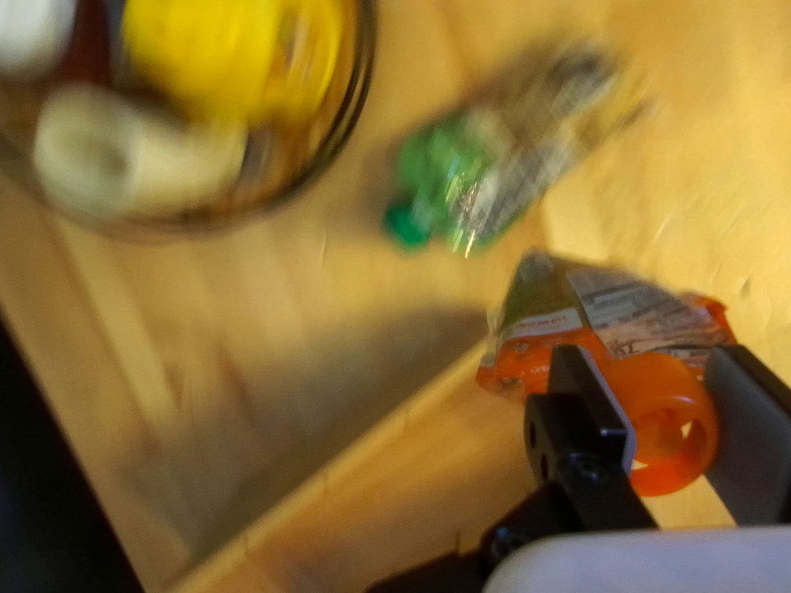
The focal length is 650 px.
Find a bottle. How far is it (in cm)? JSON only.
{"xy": [486, 157], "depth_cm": 35.9}
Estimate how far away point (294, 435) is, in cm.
46.5
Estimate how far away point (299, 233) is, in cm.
40.9
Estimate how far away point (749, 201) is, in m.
0.365
